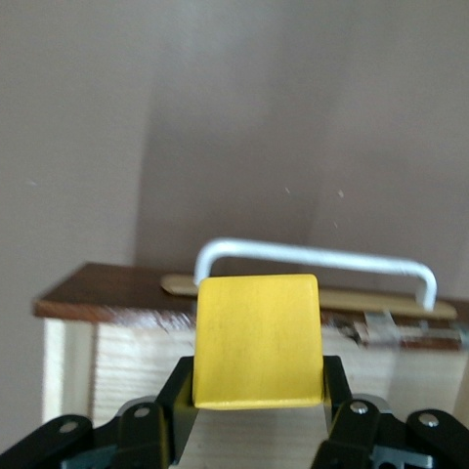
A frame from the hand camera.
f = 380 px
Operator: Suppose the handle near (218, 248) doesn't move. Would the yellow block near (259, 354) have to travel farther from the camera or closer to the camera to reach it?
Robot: farther
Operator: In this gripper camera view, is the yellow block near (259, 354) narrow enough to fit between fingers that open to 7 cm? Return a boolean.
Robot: True
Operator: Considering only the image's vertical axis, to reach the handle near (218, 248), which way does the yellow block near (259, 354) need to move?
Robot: up
